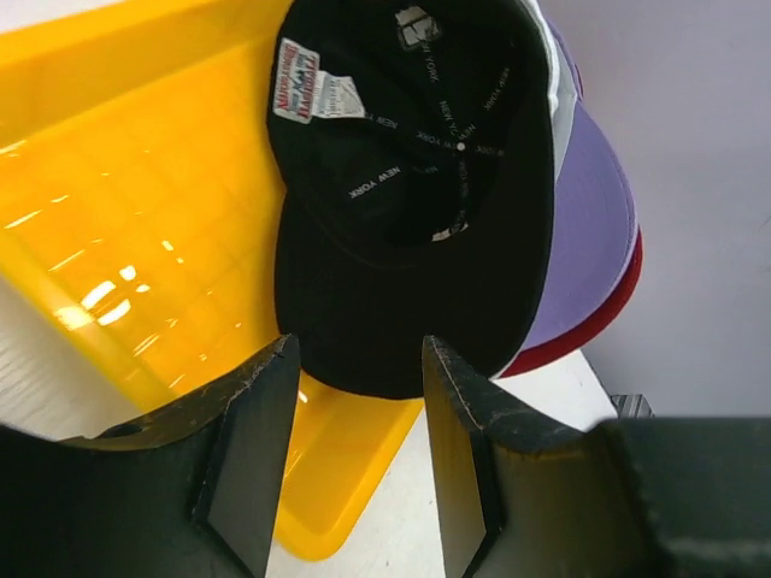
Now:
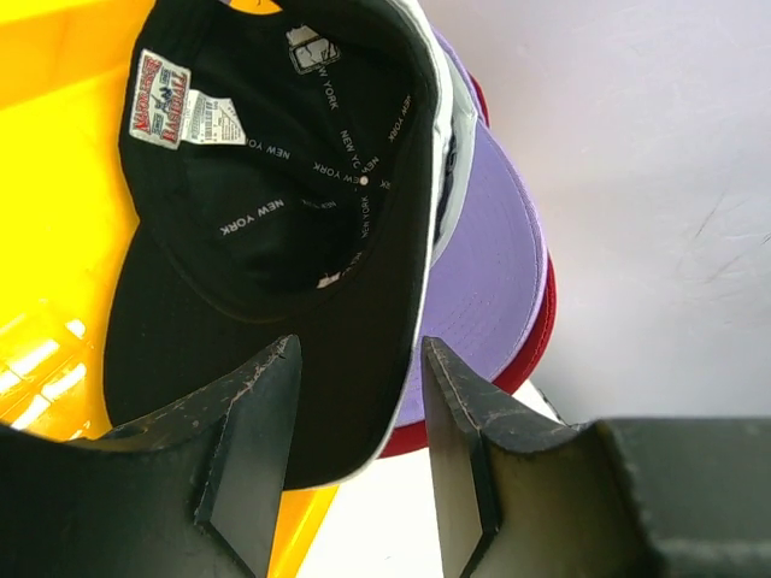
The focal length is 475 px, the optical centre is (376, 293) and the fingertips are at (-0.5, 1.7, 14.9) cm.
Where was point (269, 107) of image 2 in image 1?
[380, 82]
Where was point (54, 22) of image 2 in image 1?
[232, 7]
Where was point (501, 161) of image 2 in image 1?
[598, 138]
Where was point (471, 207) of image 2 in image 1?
[566, 176]
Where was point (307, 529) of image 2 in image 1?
[389, 449]
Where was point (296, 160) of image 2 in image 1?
[403, 129]
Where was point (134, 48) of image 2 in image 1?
[277, 37]
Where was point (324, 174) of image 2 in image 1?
[426, 141]
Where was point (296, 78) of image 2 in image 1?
[402, 54]
